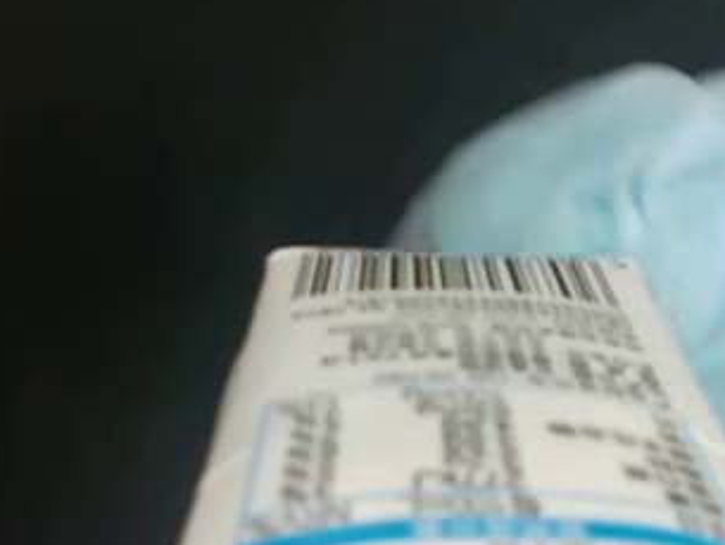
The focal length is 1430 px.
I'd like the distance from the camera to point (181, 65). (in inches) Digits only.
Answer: 17.0
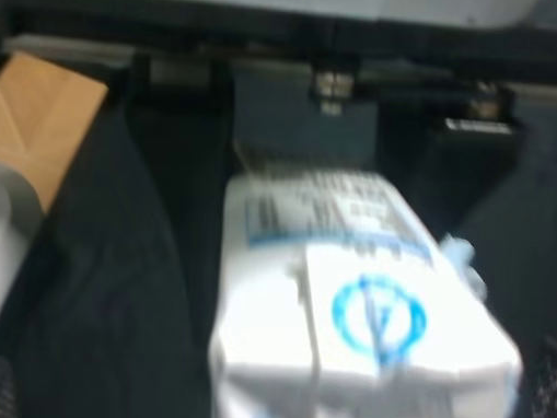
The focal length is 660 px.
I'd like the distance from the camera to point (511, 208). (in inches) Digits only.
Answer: 21.3
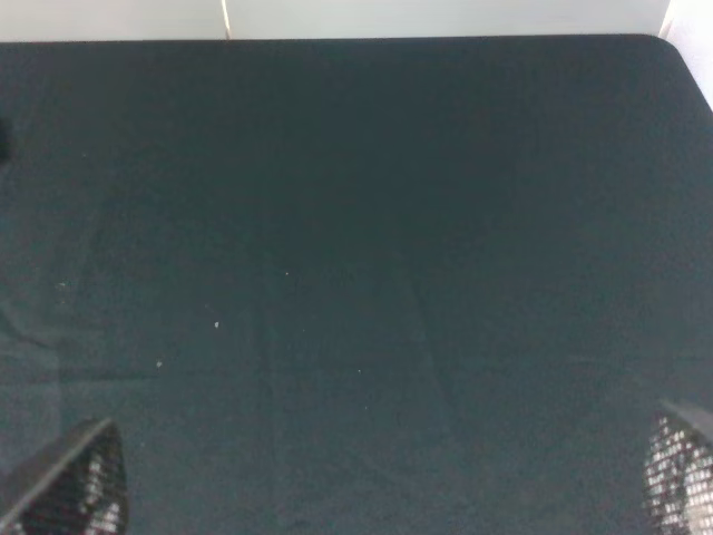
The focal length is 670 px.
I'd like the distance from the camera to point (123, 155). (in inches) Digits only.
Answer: 20.8
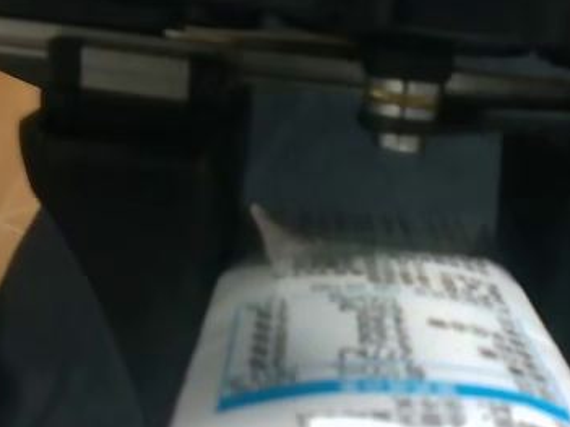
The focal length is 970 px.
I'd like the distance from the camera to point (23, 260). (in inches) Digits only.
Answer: 17.2
